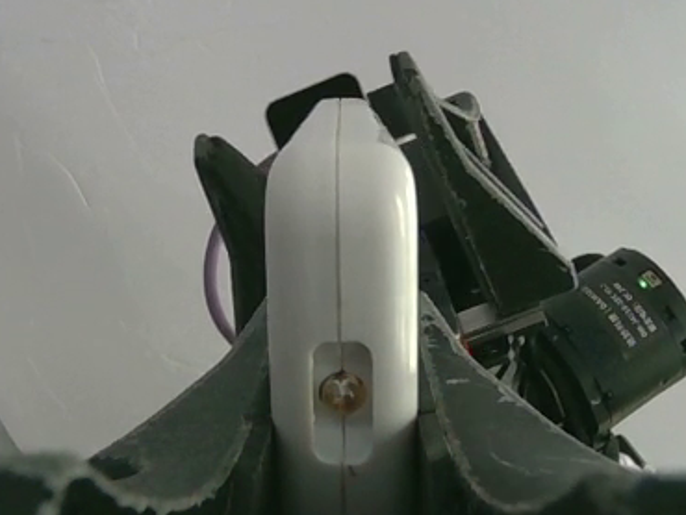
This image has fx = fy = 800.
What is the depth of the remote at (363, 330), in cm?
8.6
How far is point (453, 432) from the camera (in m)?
0.085
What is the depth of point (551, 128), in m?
0.837
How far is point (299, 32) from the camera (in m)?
0.804
